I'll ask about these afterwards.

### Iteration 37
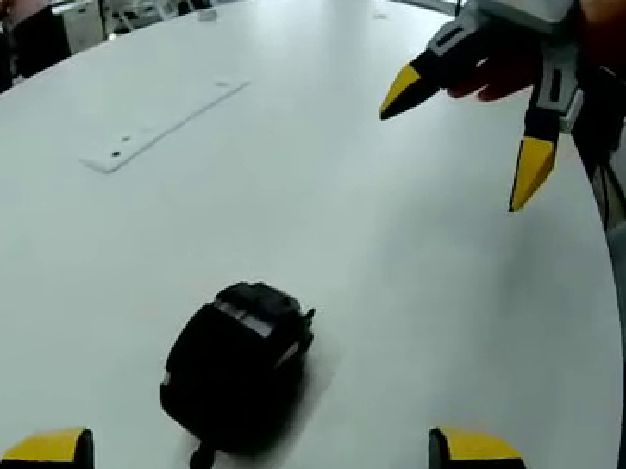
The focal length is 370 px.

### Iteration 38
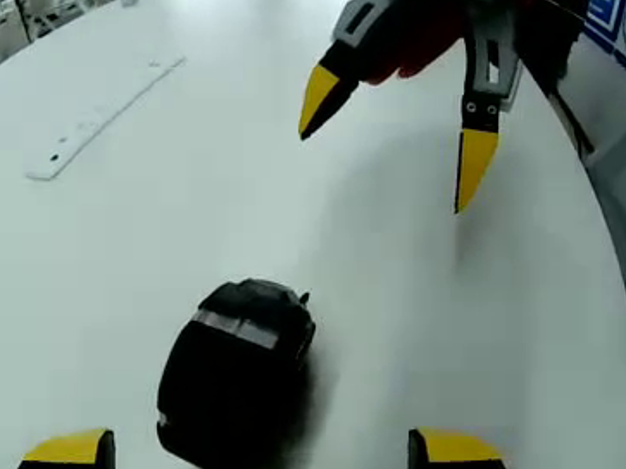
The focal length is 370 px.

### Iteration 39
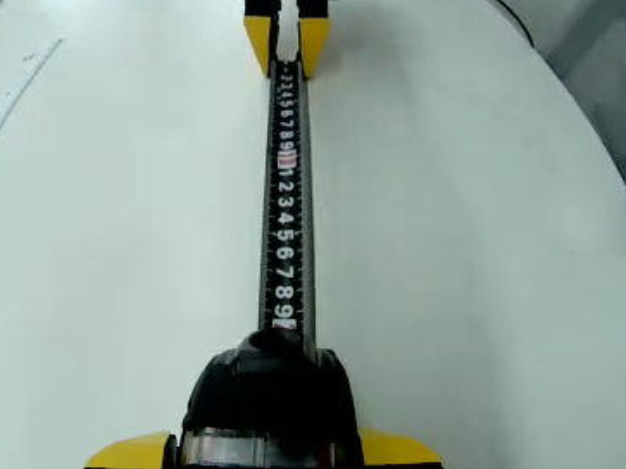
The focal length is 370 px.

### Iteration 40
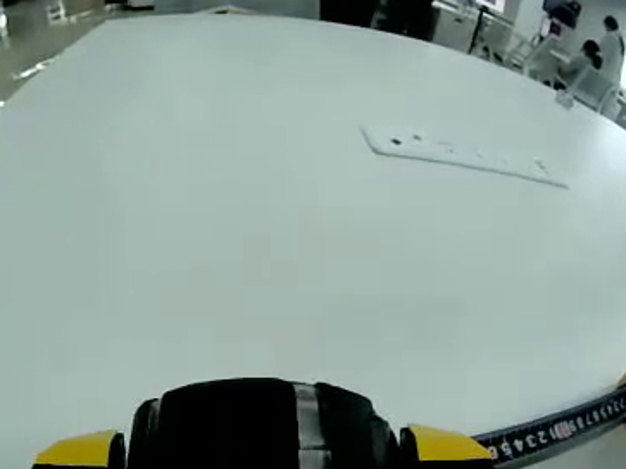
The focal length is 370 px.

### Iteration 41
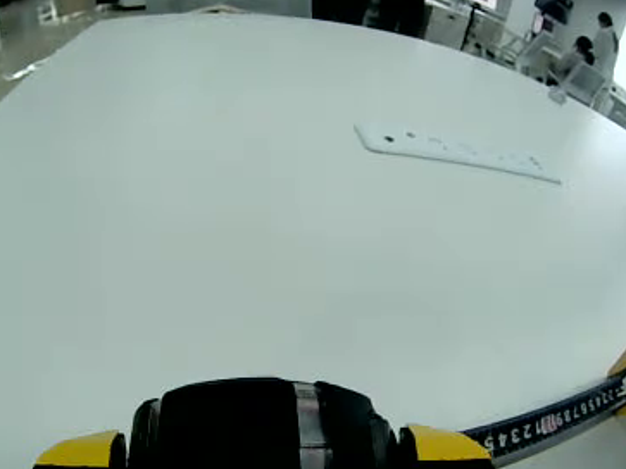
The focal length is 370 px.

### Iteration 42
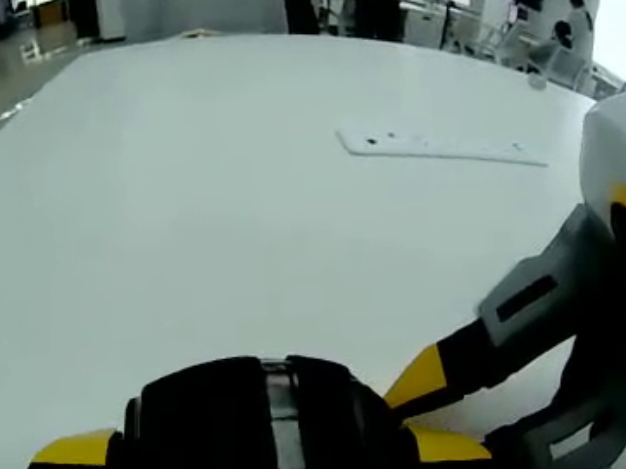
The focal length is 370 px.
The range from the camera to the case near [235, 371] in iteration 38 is 4.6 in.
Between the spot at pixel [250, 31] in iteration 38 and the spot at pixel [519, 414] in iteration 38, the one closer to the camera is the spot at pixel [519, 414] in iteration 38.
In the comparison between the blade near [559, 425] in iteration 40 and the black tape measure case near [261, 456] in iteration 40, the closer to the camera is the black tape measure case.
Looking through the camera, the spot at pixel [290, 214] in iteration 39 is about 7.5 in away.
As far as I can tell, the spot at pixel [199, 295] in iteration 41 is 7.8 in from the camera.
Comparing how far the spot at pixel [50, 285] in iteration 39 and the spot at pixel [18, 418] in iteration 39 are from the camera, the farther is the spot at pixel [50, 285] in iteration 39.
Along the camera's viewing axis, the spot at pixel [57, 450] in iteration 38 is 2.6 in out.
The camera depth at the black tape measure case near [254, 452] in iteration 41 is 2.9 in.
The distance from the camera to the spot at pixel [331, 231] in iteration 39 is 7.7 in.
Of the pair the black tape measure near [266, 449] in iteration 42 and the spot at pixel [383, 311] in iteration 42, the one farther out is the spot at pixel [383, 311] in iteration 42.
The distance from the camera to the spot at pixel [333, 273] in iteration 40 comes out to 9.0 in.
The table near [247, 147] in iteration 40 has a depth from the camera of 12.3 in.
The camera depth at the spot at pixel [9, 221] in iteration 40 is 8.1 in.
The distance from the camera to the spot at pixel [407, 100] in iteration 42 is 19.5 in.
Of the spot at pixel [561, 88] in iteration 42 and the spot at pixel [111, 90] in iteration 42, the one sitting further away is the spot at pixel [561, 88] in iteration 42.
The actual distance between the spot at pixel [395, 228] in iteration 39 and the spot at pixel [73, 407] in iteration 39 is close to 7.7 in.
